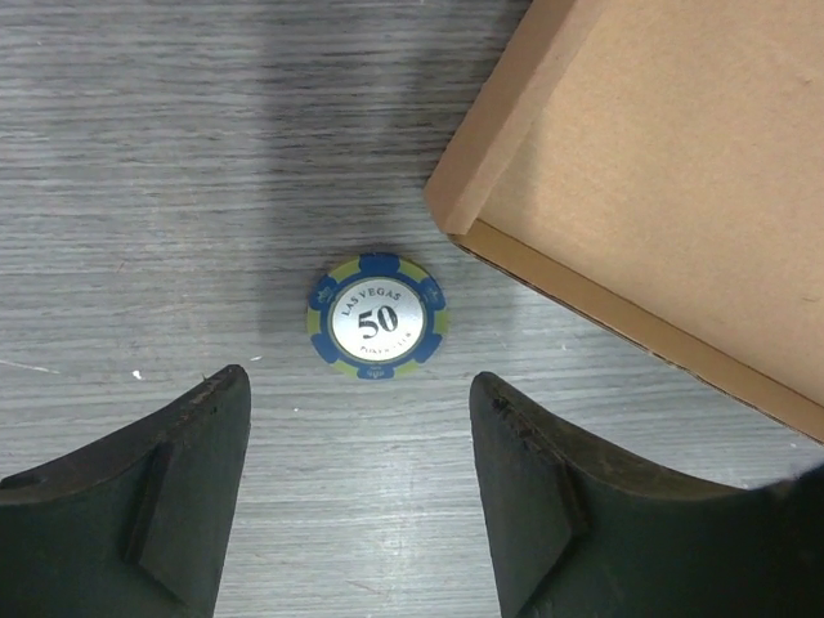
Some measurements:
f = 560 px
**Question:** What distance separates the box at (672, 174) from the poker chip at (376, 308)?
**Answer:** approx 8.5 centimetres

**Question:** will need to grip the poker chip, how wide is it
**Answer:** Probably around 3.9 centimetres.

